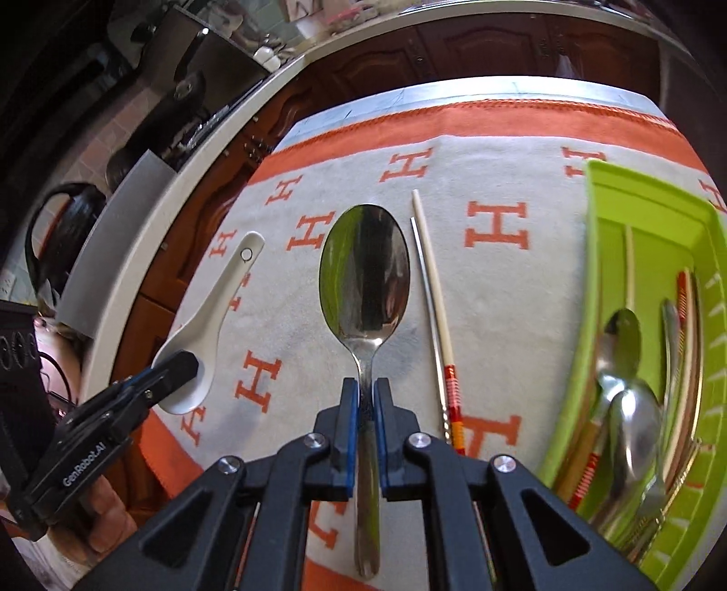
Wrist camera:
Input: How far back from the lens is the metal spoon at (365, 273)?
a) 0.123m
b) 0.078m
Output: a)
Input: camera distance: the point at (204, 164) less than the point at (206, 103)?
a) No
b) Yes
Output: b)
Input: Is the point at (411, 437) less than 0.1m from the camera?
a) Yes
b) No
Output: a)
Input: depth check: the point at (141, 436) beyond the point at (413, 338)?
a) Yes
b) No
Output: a)
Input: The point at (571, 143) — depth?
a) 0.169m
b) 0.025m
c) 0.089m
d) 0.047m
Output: a)
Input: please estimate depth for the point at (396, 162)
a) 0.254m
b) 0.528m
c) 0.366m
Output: a)
